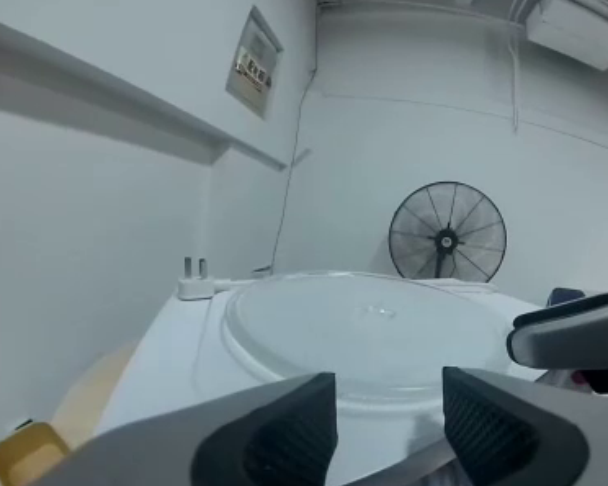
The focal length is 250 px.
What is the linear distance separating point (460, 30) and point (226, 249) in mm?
2466

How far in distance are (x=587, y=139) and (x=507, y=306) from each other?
2.365 metres

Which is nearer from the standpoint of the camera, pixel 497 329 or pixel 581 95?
pixel 497 329

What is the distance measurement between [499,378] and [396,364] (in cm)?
6.3

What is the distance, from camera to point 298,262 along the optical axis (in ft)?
6.383

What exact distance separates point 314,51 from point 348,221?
1.522m

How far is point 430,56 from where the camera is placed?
153.6 cm

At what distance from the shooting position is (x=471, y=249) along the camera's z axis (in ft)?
4.410

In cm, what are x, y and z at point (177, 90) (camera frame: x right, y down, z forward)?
(-53.0, -58.3, 90.3)

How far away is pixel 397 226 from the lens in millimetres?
1496

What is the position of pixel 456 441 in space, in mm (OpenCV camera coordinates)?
(52, 77, 65)

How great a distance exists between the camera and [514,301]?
0.858 feet

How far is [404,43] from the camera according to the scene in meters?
1.601

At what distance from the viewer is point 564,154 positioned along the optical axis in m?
1.178

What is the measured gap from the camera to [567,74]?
3.503 ft

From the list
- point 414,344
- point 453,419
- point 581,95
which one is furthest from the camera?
point 581,95

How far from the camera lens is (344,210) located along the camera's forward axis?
1818 millimetres

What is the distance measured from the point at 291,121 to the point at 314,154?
0.307 metres

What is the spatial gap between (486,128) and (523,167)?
1.414 ft

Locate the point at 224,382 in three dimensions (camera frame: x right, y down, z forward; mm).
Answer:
(-46, 73, 127)

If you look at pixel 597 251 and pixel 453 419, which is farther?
pixel 597 251

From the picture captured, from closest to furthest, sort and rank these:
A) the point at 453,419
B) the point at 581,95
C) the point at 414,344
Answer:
the point at 453,419
the point at 414,344
the point at 581,95

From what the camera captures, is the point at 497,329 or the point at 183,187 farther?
the point at 183,187
